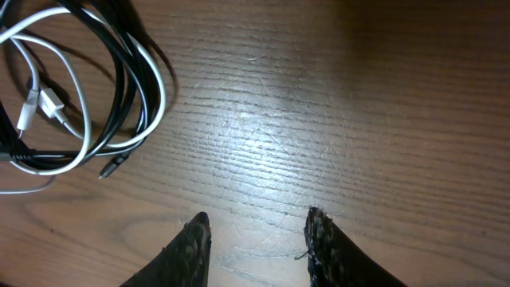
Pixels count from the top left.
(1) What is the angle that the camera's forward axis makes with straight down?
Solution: 30°
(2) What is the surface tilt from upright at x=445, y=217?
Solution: 90°
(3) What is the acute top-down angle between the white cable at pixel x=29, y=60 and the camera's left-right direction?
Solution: 89°
